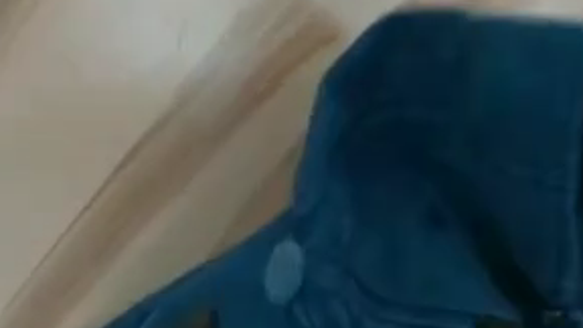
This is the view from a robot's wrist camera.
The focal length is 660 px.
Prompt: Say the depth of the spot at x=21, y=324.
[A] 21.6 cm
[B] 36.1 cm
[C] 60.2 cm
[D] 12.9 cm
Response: A

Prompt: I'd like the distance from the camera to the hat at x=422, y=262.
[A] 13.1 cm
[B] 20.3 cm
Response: B

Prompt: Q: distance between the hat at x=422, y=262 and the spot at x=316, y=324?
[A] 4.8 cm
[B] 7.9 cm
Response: A

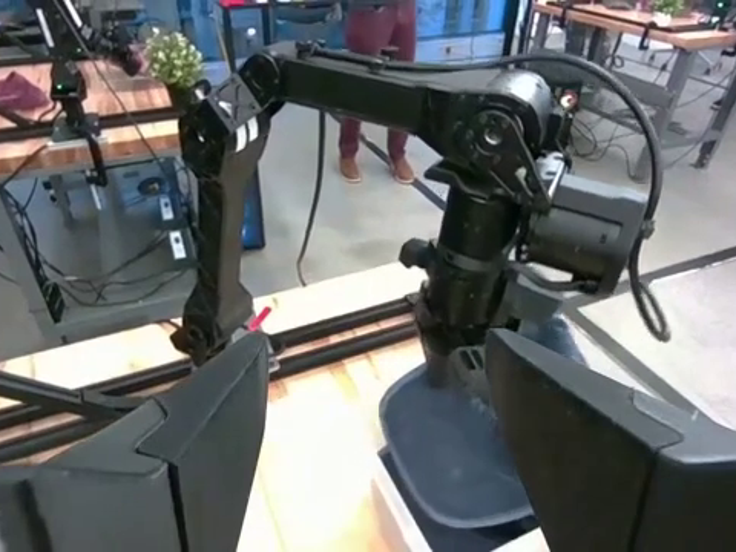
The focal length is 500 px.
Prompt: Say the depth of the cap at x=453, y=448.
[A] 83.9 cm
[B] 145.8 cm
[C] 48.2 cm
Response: C

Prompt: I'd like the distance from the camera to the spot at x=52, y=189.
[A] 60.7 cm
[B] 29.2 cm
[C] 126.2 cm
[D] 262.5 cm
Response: D

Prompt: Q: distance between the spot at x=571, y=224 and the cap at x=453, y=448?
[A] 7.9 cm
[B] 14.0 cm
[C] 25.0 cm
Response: C

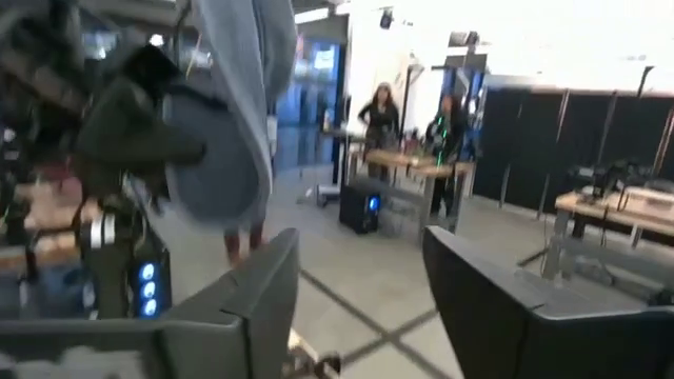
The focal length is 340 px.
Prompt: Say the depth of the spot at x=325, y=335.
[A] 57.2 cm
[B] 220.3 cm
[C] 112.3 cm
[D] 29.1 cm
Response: B

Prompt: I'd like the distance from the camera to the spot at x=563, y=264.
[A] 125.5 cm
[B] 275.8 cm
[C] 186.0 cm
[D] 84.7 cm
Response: B

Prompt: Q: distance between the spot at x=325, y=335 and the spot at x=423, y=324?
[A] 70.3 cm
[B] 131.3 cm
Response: A

